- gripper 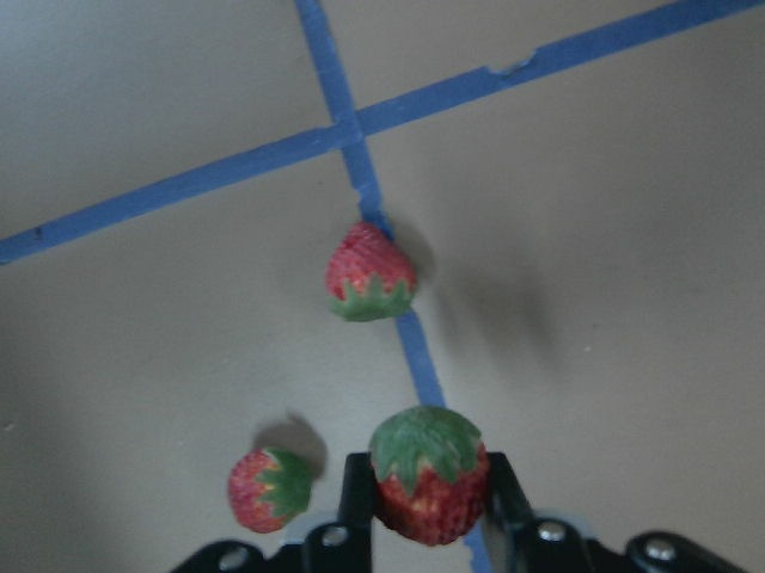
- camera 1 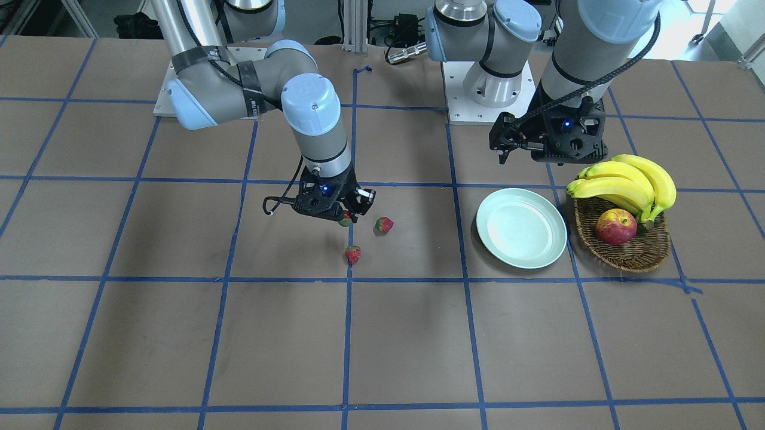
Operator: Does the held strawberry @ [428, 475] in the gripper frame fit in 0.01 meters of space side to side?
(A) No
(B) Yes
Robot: A
